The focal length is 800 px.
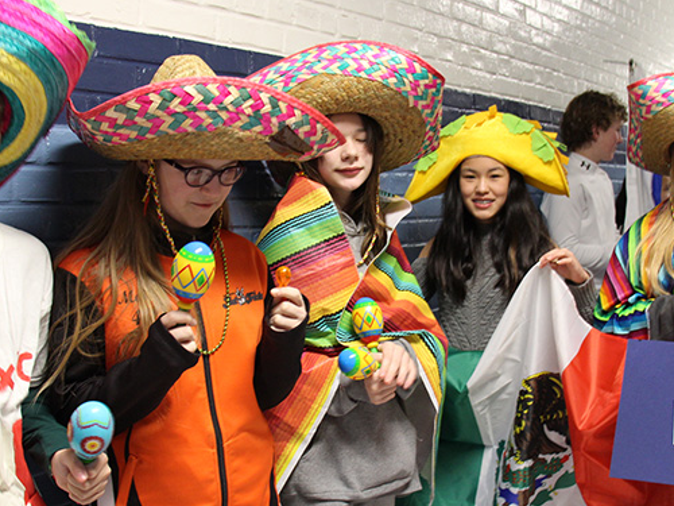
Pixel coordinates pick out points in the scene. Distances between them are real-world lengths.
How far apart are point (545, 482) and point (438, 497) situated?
0.35 meters

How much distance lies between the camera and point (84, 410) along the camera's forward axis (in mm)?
1278

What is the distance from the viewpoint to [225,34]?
2.35m

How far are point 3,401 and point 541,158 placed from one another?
6.19ft

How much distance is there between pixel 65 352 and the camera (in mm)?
1531

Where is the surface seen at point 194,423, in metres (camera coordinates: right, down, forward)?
(-0.29, 0.35, 1.62)

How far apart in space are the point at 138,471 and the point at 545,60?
3.39m

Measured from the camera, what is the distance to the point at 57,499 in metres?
1.87

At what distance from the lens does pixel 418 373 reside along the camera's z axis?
2.11m

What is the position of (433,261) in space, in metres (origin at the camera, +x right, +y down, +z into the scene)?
(0.32, 0.03, 2.65)

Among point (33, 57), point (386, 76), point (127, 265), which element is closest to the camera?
point (33, 57)

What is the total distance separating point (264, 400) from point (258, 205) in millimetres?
770

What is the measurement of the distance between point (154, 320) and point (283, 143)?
45 centimetres

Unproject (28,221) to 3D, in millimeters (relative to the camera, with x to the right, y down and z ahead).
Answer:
(-702, -69, 1858)

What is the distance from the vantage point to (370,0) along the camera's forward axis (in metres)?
2.94

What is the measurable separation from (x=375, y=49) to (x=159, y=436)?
1.09 metres

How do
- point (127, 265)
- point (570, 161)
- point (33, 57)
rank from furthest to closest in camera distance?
point (570, 161), point (127, 265), point (33, 57)

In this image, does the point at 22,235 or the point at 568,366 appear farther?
the point at 568,366

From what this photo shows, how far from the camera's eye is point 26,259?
4.99ft

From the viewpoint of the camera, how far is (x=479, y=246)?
2624 mm

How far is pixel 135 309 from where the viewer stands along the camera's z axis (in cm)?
161

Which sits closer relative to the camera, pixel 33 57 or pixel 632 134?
pixel 33 57

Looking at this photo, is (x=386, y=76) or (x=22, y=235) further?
(x=386, y=76)
